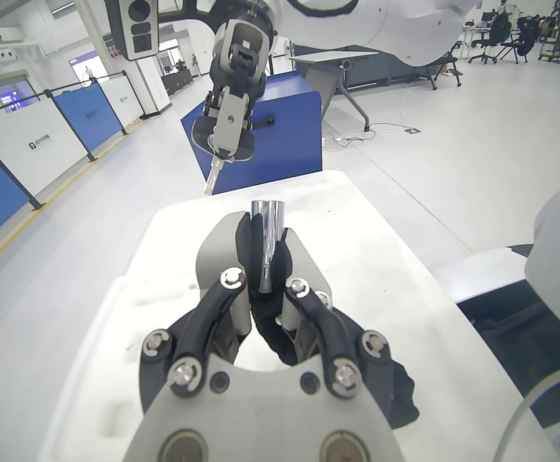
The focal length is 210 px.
Operator: Quick check: how far is the lock seen at (267, 223) from the surface at (110, 426)?
Robot: 0.330m
Operator: Which is nearer to the camera, would you say: the lock seen at (267, 223) or the surface at (462, 328)?
Robot: the lock seen at (267, 223)
Operator: Which of the surface at (178, 39) and the surface at (395, 294) is at the greater distance from the camera?
Robot: the surface at (178, 39)
Operator: Ranking the surface at (365, 334) and the surface at (183, 79) by distance from the camera, which comes out farther?
Robot: the surface at (183, 79)
Operator: depth of the surface at (174, 70)
Robot: 5.812m
Operator: depth from camera for the surface at (110, 426)
Robot: 0.218m
